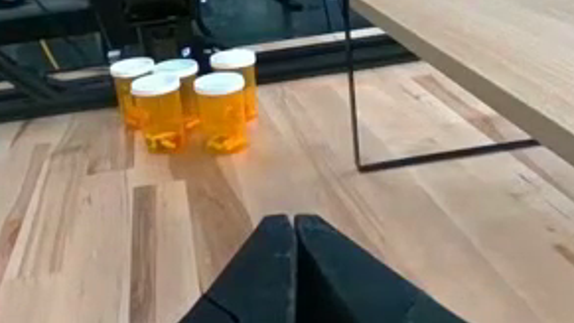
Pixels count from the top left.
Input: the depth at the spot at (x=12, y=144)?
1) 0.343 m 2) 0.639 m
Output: 2
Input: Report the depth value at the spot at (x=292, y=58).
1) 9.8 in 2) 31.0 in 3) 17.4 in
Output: 2
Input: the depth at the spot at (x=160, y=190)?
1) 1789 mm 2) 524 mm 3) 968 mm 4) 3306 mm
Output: 2
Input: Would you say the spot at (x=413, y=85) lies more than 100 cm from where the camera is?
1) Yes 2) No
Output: 2
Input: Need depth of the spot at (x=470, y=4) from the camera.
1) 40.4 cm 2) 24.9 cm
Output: 1
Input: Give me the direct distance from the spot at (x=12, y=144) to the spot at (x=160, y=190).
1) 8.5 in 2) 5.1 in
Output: 1
